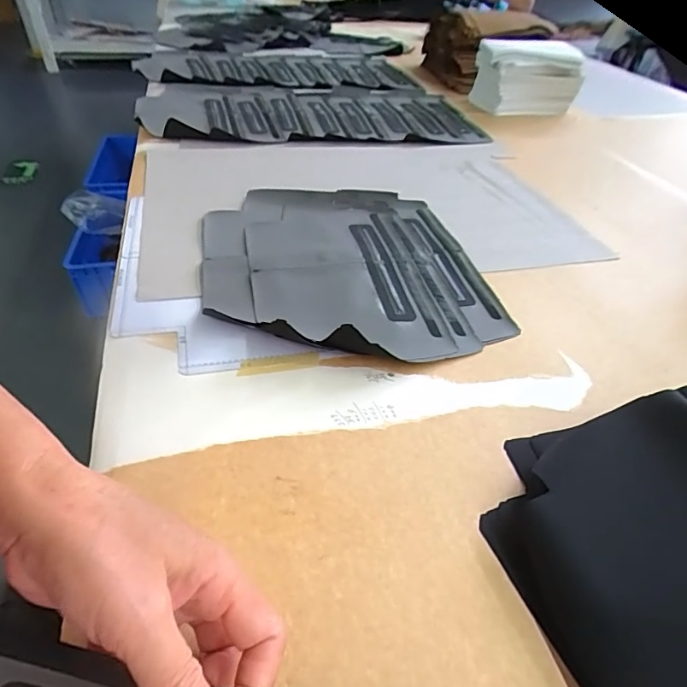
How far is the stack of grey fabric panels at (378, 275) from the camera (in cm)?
50.8
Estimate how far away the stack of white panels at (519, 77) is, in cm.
98.9
